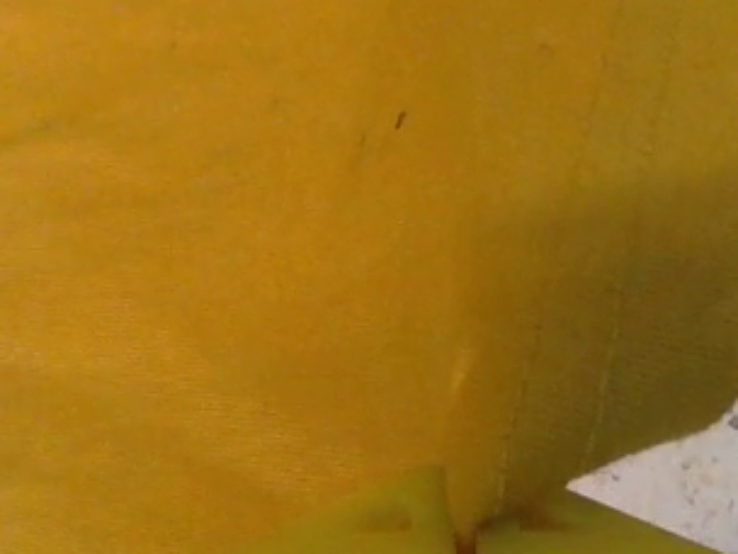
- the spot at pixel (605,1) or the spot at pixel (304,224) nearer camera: the spot at pixel (605,1)
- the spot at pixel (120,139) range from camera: 174 mm
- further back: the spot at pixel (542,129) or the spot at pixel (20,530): the spot at pixel (20,530)
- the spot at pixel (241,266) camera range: 179 mm
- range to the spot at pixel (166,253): 182 mm
